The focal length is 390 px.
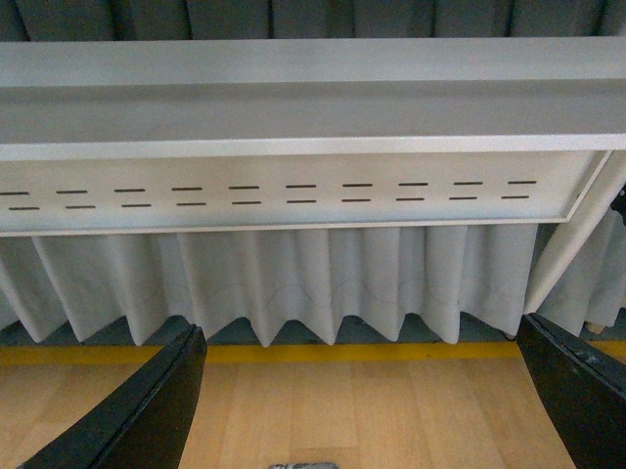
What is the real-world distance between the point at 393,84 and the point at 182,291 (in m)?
0.56

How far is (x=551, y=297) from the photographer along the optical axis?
0.78 m

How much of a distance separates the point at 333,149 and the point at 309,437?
0.51m

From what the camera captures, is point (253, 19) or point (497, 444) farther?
point (497, 444)

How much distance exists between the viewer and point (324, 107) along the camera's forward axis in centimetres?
50.4

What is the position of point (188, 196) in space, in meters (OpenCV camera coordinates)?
(-0.196, -0.066, 0.611)

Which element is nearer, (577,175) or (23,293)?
(577,175)

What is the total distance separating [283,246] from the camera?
72.5 centimetres

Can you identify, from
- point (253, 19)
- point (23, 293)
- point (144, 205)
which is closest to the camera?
point (253, 19)

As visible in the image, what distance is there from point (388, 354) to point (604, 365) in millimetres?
819

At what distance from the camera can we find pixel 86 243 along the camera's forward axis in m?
0.68

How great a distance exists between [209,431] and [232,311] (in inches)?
8.94

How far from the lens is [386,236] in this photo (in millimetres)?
696

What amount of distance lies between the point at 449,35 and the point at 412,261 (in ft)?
1.25

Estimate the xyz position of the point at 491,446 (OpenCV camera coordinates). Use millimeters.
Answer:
(306, 356, 663)

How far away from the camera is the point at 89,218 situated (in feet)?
2.11

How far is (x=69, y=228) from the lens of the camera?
2.143 feet

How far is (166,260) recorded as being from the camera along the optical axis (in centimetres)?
74.8

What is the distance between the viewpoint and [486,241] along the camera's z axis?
70.7cm

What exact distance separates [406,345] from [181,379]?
857mm

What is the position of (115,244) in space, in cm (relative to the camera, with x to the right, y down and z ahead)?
(-35.1, 1.0, 68.9)

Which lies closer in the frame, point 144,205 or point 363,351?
point 144,205

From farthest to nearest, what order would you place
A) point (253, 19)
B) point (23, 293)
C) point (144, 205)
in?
point (23, 293)
point (144, 205)
point (253, 19)
